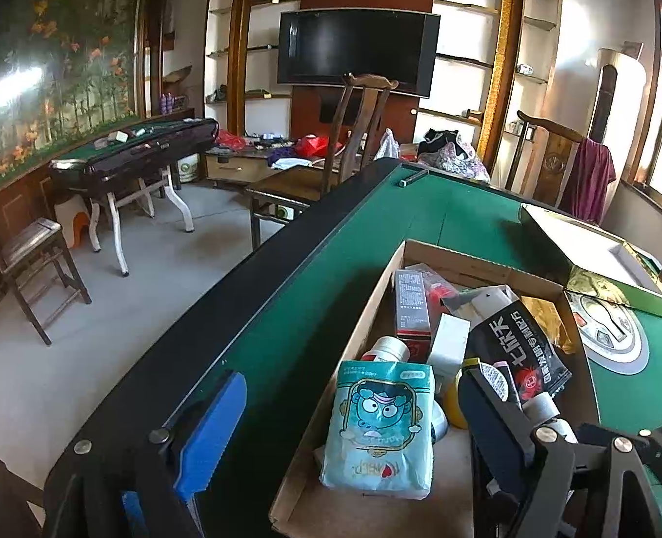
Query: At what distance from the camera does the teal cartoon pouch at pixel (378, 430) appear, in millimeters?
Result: 132
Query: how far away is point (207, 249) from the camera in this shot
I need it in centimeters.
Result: 168.1
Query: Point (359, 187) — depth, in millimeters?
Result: 544
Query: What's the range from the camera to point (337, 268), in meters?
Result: 0.339
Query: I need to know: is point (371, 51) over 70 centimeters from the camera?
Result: yes
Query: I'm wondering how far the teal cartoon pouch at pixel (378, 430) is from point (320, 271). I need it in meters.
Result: 0.216
